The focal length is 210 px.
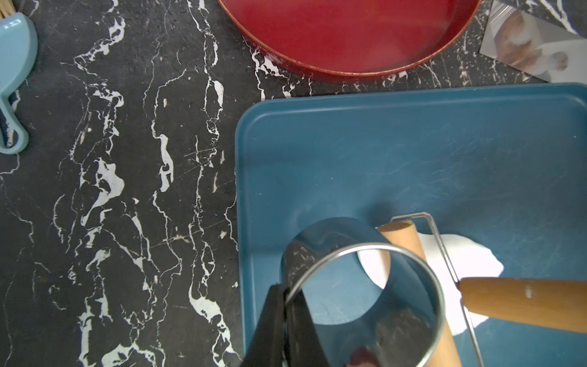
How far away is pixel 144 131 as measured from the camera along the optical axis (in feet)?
0.636

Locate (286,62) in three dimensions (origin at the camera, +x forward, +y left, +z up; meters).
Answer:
(0.194, 0.007, 0.108)

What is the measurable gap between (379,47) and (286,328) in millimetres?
257

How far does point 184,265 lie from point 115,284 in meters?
0.059

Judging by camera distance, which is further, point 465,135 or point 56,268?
point 465,135

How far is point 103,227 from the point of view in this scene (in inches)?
7.08

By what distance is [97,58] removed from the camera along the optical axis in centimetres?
19.9

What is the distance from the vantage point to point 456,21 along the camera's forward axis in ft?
0.742

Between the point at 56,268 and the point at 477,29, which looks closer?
the point at 56,268

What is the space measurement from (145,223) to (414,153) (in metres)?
0.262

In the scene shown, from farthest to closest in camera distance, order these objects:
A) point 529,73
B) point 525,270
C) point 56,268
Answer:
point 529,73 → point 525,270 → point 56,268

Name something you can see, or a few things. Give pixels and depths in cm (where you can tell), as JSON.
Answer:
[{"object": "shiny metal ring cutter", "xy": [362, 286]}, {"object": "blue tray", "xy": [381, 152], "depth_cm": 20.6}]

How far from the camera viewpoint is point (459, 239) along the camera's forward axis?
0.642 feet

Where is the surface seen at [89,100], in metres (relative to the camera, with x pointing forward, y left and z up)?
(0.193, 0.199, 0.076)

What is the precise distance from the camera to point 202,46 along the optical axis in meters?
0.210

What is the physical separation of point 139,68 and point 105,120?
0.059 metres

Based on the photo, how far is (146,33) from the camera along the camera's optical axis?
0.207m

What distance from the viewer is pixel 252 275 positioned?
7.20 inches
